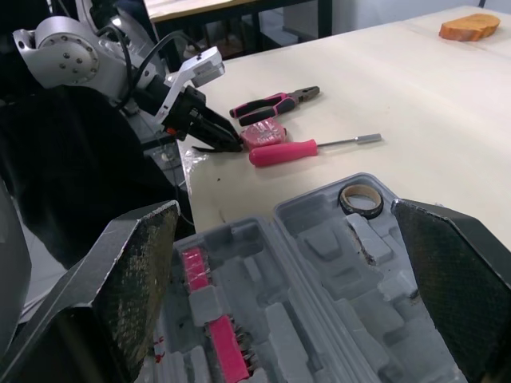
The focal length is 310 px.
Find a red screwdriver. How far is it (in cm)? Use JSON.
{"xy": [272, 155], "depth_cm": 39.3}
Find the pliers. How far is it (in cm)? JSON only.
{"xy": [277, 104], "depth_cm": 49.3}
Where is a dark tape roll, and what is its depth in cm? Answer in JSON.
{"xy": [361, 189], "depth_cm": 32.5}
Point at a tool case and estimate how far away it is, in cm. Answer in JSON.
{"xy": [314, 285], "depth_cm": 24.7}
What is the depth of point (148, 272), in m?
0.074
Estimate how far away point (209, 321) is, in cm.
23.5
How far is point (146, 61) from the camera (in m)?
0.365
